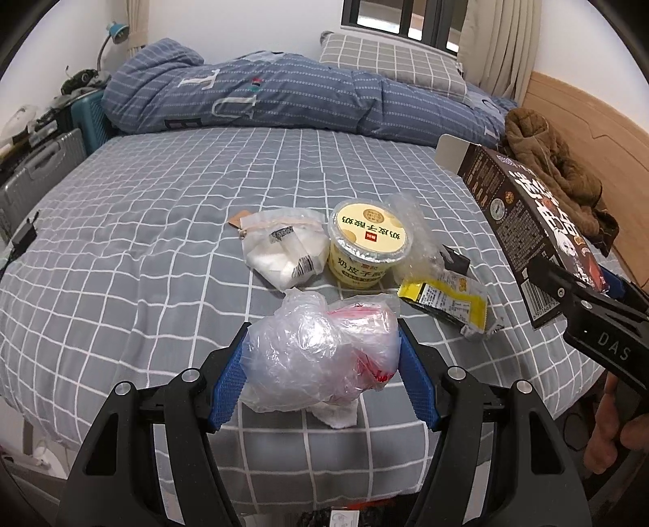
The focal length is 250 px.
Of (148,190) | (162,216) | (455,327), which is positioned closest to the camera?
(455,327)

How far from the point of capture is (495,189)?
0.154 metres

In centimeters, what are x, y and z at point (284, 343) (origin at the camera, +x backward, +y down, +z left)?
(-8.6, 2.8, 1.4)

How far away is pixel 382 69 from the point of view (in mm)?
707

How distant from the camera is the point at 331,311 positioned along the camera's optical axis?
0.098 metres

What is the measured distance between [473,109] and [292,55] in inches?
28.22

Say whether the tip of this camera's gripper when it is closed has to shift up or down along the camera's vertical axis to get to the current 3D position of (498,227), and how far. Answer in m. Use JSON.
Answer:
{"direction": "up", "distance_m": 0.064}

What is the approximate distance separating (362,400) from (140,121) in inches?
42.30

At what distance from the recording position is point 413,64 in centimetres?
70.9

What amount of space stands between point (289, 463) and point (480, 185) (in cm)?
26.7

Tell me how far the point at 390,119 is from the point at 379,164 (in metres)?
0.267

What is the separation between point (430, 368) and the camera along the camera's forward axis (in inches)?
2.93

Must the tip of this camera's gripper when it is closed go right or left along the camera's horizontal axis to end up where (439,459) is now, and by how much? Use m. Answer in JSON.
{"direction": "right", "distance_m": 0.027}

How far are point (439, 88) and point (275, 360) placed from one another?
1.048 meters

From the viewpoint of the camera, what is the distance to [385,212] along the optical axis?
26.4 cm

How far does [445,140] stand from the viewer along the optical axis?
184 millimetres

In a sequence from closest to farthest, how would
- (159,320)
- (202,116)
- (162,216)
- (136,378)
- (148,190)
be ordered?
(136,378) < (159,320) < (162,216) < (148,190) < (202,116)

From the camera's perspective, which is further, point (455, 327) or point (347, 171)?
point (347, 171)

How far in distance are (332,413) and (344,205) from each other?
0.198 meters

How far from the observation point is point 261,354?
0.086 m

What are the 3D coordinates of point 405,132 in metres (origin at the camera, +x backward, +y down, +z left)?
(-0.718, -0.448, -0.278)

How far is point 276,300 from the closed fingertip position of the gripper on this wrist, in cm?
13.0

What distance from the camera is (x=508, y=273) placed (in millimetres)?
321

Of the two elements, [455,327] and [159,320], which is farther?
[455,327]

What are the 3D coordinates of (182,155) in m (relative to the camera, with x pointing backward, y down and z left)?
(-0.517, -0.281, 0.354)

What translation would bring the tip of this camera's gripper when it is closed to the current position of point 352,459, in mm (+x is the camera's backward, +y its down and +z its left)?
(-18, 113, -23)

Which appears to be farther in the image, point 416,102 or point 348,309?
point 416,102
